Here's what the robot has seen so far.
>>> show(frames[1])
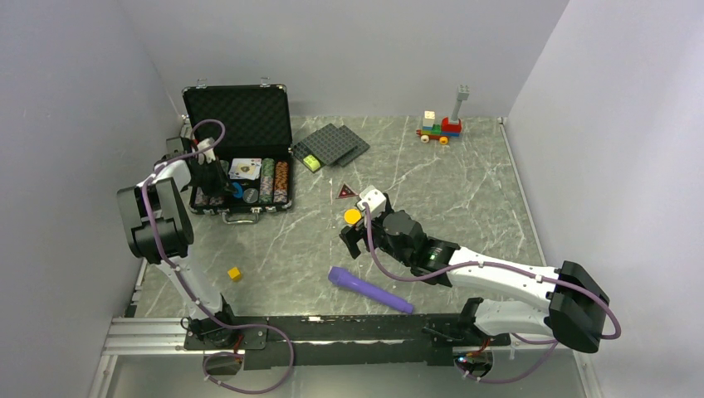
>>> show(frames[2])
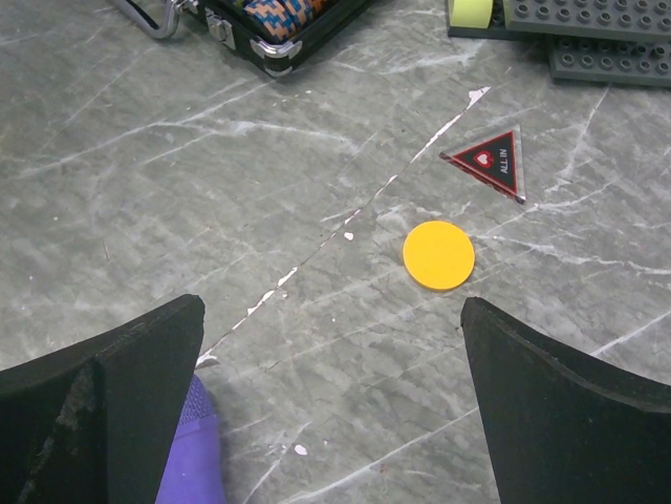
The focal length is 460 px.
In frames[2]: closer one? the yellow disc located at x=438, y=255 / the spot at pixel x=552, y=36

the yellow disc located at x=438, y=255

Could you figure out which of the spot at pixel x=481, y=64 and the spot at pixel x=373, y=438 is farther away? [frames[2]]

the spot at pixel x=481, y=64

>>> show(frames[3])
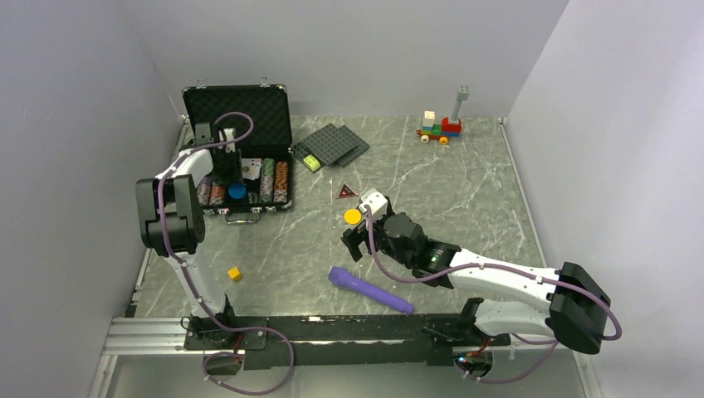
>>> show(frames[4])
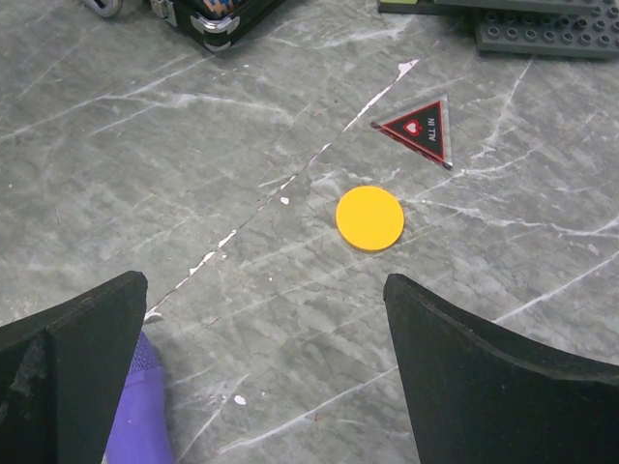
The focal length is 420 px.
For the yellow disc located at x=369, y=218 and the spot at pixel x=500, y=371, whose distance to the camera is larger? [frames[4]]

the yellow disc located at x=369, y=218

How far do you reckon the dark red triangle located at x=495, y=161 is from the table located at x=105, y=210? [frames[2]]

roughly 29.0 centimeters

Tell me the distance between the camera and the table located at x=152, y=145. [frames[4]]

roughly 32.1 centimeters

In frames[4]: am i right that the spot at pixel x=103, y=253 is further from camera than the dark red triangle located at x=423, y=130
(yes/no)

no

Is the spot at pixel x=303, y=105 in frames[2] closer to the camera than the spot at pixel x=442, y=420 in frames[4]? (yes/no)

no

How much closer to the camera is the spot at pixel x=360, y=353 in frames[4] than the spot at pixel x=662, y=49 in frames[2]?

7.5 centimeters

